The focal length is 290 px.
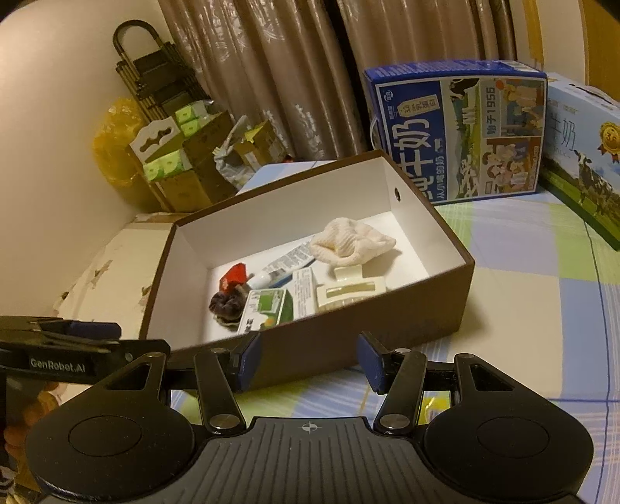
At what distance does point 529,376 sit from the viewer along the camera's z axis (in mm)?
229

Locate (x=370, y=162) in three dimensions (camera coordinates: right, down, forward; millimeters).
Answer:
(88, -154, 399)

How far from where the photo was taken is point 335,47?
1.096m

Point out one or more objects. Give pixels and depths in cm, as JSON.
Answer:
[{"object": "cream hair clip", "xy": [351, 292], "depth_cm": 35.3}, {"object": "checked tablecloth", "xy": [543, 310], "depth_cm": 26.9}]

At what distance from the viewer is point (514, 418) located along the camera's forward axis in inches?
1.94

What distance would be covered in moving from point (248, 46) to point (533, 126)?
1554 mm

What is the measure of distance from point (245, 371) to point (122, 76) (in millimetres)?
1941

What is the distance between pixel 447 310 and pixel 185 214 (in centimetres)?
130.1

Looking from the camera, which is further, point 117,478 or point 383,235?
point 383,235

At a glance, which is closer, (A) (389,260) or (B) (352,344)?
(B) (352,344)

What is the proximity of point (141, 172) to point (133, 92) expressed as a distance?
589 millimetres

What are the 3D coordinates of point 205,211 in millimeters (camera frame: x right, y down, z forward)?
(-160, -86, 420)

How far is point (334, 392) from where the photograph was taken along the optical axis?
0.298 meters

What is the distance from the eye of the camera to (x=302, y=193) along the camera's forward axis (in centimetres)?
42.2

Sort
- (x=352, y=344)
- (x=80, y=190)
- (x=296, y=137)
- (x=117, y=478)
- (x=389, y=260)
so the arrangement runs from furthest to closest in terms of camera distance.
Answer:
(x=296, y=137)
(x=80, y=190)
(x=389, y=260)
(x=352, y=344)
(x=117, y=478)

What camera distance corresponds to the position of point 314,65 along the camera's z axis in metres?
1.206

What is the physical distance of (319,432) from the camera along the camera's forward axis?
0.054 metres

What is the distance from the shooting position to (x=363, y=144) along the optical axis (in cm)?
146.5
